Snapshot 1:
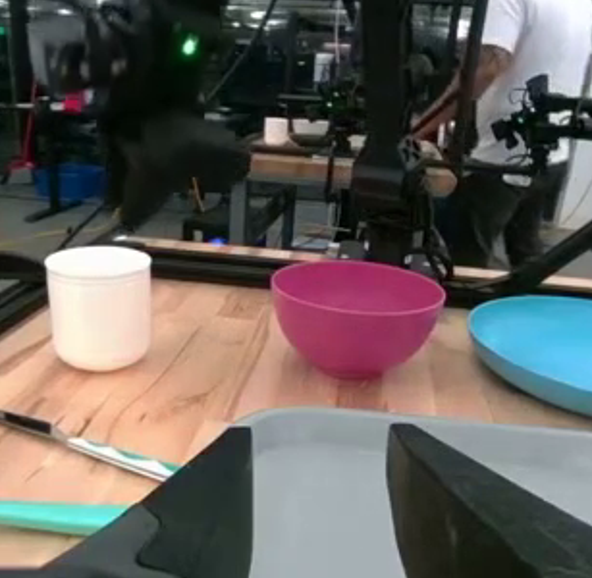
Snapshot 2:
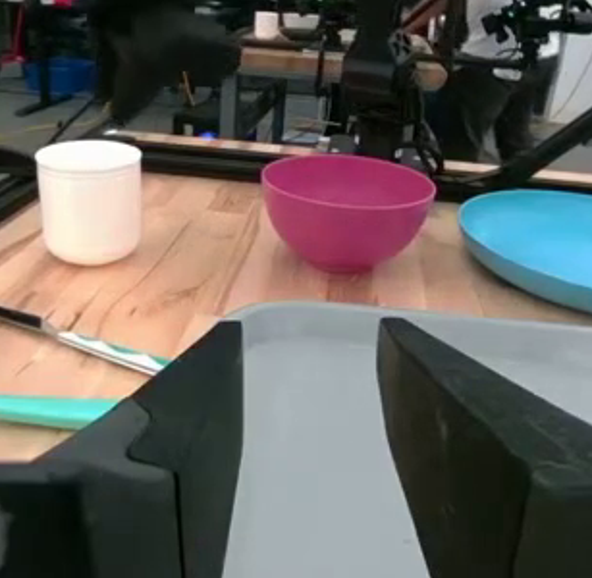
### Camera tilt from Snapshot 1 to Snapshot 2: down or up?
Down.

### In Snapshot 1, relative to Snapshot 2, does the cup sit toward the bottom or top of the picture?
Bottom.

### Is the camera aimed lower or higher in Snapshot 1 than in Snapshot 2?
Higher.

